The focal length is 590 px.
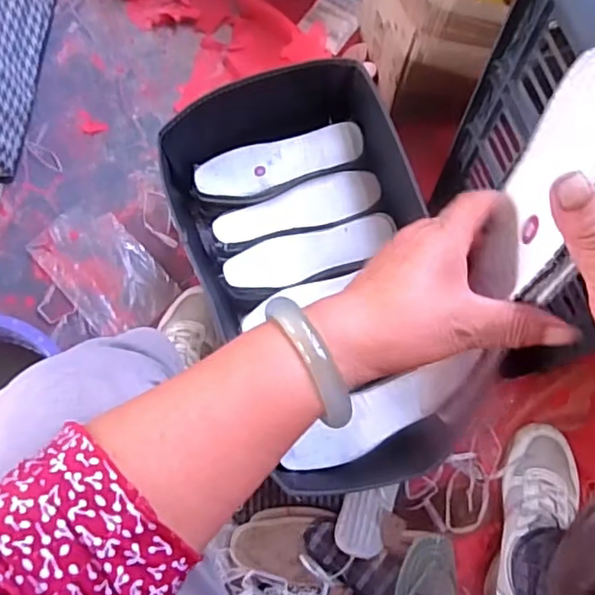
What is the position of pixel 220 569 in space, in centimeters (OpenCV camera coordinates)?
(-9.6, 34.3, 74.0)

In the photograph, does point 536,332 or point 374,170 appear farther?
point 374,170

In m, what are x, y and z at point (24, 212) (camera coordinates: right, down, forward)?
(-0.412, -0.129, 0.883)

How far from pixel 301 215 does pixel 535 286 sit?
1.722 feet

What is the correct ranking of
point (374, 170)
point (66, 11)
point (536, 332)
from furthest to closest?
point (66, 11), point (374, 170), point (536, 332)

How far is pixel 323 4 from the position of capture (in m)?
0.954

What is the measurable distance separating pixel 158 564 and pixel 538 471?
0.587m

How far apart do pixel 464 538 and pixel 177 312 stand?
0.473m

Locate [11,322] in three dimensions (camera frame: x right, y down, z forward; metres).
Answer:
(-0.360, 0.031, 0.737)

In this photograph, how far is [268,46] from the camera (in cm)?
93.2

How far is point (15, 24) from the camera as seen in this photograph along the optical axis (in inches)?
33.12

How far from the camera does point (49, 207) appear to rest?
0.887 metres

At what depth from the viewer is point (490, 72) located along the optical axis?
0.535 meters

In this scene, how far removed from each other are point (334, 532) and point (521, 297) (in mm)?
517

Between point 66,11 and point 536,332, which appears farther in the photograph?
point 66,11

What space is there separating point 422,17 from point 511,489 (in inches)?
22.66

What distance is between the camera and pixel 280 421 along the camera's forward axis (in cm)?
28.1

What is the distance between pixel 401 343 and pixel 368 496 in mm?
506

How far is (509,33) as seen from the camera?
48.9cm

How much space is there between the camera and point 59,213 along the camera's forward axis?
0.877 meters

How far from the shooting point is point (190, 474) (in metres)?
0.272

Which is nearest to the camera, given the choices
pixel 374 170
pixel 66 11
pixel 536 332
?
pixel 536 332
